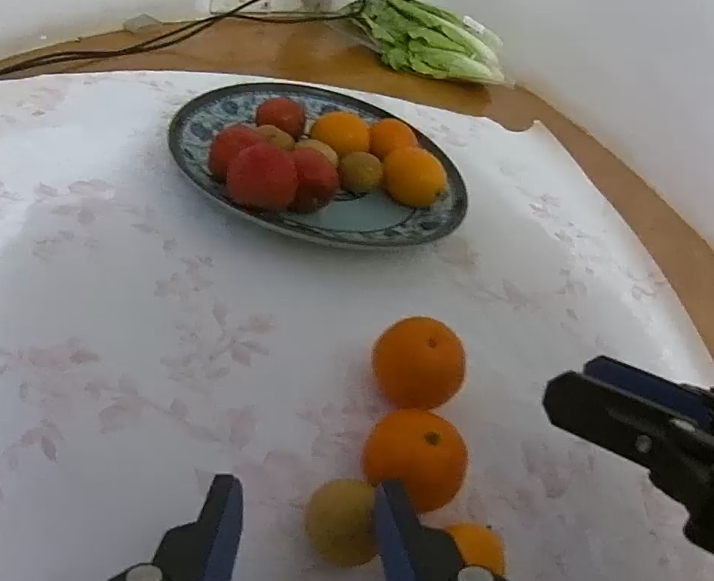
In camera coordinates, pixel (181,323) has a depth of 17.0 centimetres.
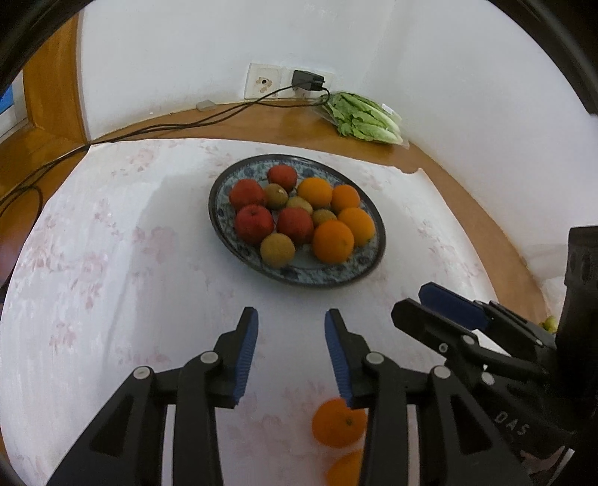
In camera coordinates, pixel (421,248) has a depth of 25.2 centimetres.
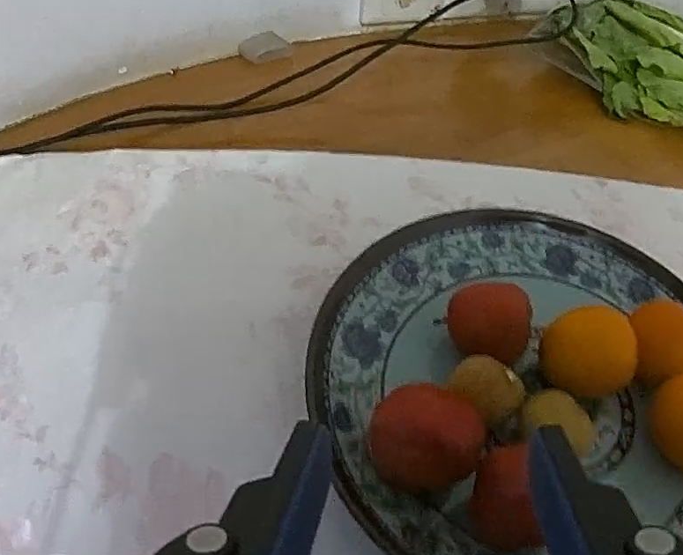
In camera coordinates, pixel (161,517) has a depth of 14.9 centimetres.
